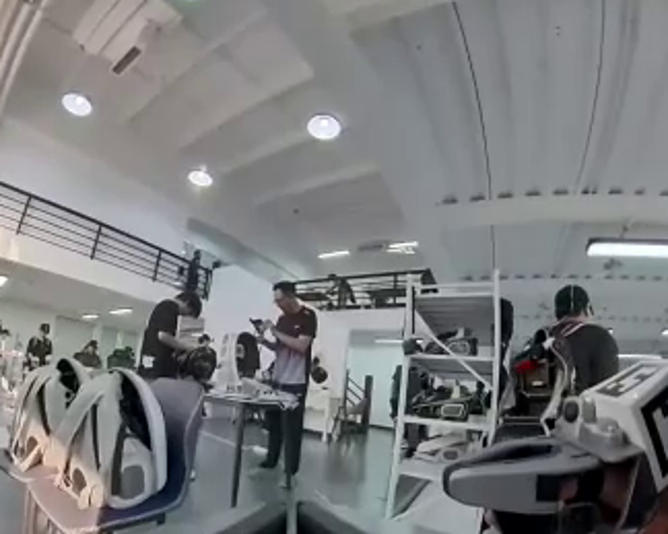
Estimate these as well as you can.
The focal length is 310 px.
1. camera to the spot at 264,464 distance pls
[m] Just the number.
2.338
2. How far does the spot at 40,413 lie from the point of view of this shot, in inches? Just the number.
29.1
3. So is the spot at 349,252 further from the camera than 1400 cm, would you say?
no
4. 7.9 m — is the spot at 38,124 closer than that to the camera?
yes
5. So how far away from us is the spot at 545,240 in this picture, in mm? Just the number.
3066
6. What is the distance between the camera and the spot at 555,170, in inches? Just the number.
87.2
